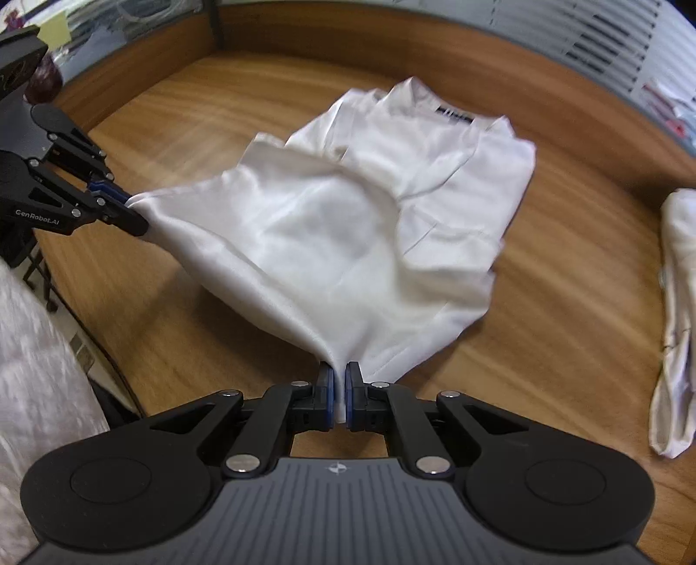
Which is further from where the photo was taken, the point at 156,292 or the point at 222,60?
the point at 222,60

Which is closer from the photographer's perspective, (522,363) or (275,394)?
(275,394)

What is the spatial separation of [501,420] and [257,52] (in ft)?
2.53

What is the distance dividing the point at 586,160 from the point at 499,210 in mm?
234

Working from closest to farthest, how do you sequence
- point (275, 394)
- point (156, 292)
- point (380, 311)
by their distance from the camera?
point (275, 394)
point (380, 311)
point (156, 292)

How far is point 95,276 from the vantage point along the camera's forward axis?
0.962 ft

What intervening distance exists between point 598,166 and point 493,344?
36.0 cm

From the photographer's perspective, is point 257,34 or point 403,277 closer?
point 403,277

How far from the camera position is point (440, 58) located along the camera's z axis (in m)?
0.38

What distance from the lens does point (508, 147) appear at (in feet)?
1.11

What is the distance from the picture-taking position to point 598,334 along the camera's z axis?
224 mm

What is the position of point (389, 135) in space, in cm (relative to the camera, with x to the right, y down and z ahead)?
(6.3, -18.6, 34.8)

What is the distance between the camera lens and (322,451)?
0.21m

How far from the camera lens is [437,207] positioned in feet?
0.96

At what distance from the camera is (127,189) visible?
1.179 ft

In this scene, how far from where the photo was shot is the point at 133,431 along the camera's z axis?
59 mm

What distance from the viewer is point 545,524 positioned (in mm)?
34

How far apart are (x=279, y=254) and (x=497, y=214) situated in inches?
8.48

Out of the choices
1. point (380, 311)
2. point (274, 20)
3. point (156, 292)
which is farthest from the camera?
point (274, 20)

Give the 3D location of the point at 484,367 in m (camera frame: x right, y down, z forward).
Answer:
(0.113, 0.057, 0.224)

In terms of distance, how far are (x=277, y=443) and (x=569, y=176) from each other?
447 mm

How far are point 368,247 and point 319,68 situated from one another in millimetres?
435

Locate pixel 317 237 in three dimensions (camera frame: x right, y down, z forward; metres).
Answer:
(-0.014, -0.041, 0.236)
